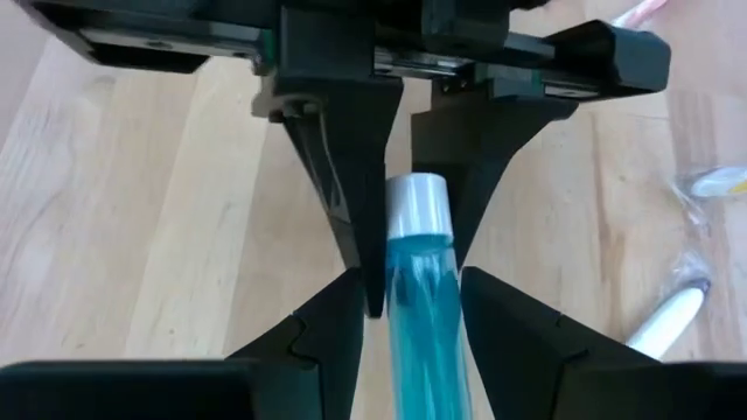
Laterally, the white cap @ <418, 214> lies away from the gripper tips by 0.2 cm right.
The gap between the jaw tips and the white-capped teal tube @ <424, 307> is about 1.1 cm.
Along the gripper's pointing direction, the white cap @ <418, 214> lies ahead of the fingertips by 0.6 cm.
